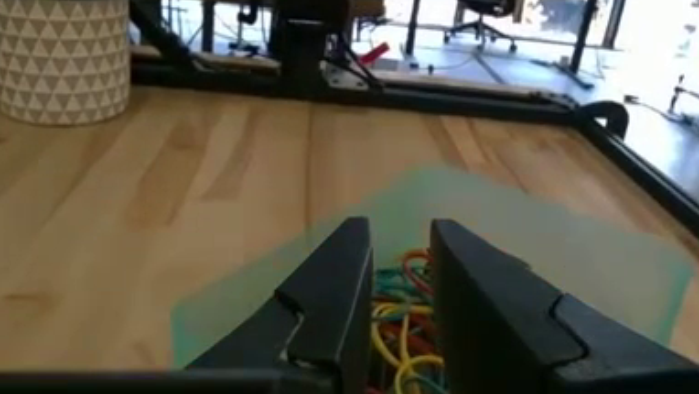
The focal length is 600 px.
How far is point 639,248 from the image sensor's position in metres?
0.50

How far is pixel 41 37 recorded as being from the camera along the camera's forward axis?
54.0cm

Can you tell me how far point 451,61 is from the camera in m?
4.05

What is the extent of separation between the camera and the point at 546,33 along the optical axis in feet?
14.95

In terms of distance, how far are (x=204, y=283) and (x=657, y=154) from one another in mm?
3300

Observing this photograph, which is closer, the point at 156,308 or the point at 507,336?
the point at 507,336

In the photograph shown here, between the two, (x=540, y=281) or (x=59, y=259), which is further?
(x=59, y=259)

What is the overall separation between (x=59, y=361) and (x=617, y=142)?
62.1 cm

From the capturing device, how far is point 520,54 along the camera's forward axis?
183.43 inches

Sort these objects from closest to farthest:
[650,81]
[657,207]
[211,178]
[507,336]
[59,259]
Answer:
1. [507,336]
2. [59,259]
3. [211,178]
4. [657,207]
5. [650,81]

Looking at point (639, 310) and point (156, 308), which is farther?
point (639, 310)

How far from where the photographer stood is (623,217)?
550mm

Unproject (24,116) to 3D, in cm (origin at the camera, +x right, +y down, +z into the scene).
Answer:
(-31.3, -7.8, 57.3)

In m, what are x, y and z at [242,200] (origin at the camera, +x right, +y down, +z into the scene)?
(-0.088, 0.002, 0.494)

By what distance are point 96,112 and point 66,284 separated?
0.896 feet

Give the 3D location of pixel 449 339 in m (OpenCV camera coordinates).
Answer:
(0.016, 0.023, 0.097)

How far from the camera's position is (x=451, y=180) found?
1.892 feet

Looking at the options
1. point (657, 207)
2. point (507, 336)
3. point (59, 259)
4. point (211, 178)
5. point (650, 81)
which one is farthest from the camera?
point (650, 81)

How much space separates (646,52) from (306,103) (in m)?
4.61

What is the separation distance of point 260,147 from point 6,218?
239 millimetres

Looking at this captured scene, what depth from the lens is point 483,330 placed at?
0.267 feet

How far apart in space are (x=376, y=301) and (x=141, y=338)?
0.431 ft

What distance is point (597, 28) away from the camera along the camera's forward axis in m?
4.60
